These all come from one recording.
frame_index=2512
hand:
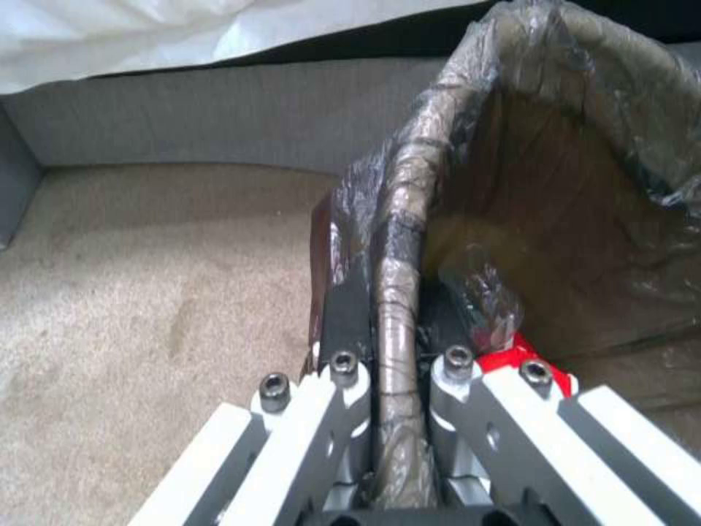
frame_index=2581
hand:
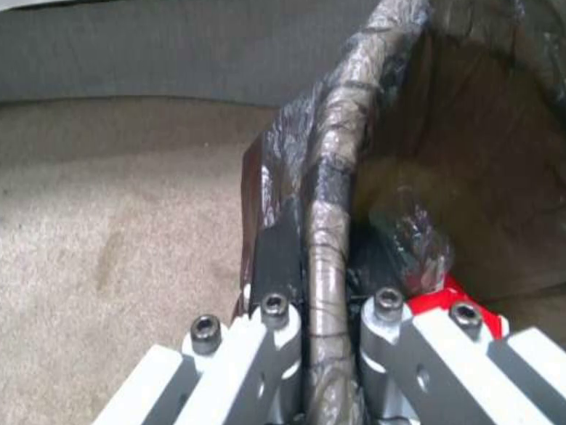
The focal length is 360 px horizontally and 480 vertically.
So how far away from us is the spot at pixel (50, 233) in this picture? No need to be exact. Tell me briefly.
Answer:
Maybe 54 cm.
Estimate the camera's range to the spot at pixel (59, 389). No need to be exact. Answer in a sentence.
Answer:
That's 43 cm.
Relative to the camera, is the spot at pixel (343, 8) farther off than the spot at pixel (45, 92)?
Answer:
no
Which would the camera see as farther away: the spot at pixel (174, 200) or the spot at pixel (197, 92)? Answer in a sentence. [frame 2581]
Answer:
The spot at pixel (197, 92), it's more distant.
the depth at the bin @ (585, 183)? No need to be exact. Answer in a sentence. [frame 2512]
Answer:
Its depth is about 18 cm.
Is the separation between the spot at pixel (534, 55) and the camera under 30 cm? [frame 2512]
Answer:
yes
